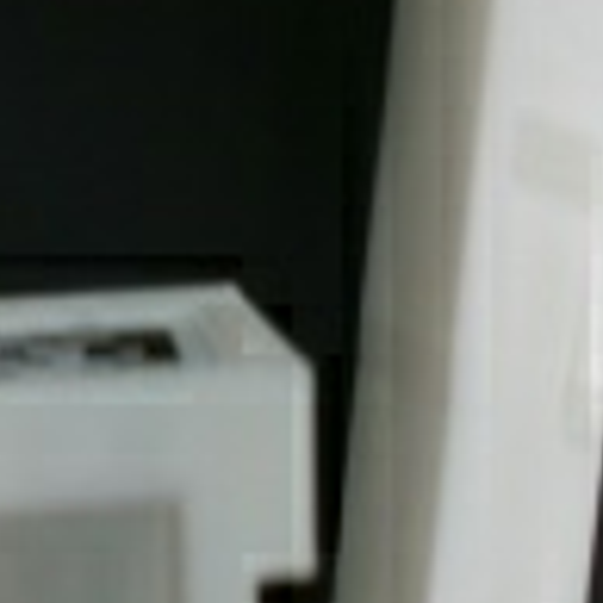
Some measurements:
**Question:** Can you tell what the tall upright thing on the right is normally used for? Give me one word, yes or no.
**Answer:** No

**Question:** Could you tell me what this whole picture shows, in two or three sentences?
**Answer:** This is a very blurry close view of a pale, box-like object on the left with a recessed opening in its top. A tall, off-white upright surface leans slightly along the right side. Behind them, the background is almost black.

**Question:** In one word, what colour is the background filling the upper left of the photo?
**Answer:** Black

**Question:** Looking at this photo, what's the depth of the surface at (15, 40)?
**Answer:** about 13.1 cm

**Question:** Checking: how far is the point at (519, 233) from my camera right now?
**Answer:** about 12.2 cm

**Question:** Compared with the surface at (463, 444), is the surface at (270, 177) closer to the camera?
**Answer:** no

